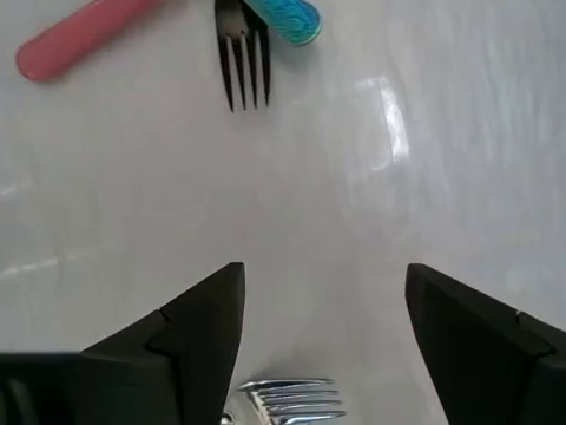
To get the pink handle at (53,51) sliding toward the dark all-metal fork at (242,27), which side of it do I hit, left or right, camera view?
Options: left | right
left
Is the pink handle at (53,51) the wrong answer to 'which is more to the right in this image, the pink handle at (53,51) or the dark all-metal fork at (242,27)?'
Options: no | yes
yes
